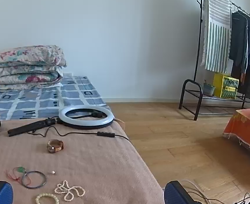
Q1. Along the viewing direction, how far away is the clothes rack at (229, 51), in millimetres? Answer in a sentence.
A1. From where the picture was taken, the clothes rack at (229, 51) is about 1926 millimetres away.

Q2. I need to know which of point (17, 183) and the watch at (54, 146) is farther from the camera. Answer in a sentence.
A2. Of point (17, 183) and the watch at (54, 146), the camera is farther from the watch at (54, 146).

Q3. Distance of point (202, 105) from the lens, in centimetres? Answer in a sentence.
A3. The z-distance from the camera to point (202, 105) is 228.2 centimetres.

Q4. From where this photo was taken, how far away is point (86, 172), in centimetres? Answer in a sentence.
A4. From the viewpoint of this photo, point (86, 172) is 47.0 centimetres away.

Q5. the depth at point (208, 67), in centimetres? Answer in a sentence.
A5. In camera coordinates, point (208, 67) has a depth of 182.6 centimetres.

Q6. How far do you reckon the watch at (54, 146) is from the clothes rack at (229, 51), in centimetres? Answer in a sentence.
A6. The actual distance between the watch at (54, 146) and the clothes rack at (229, 51) is close to 223.0 centimetres.

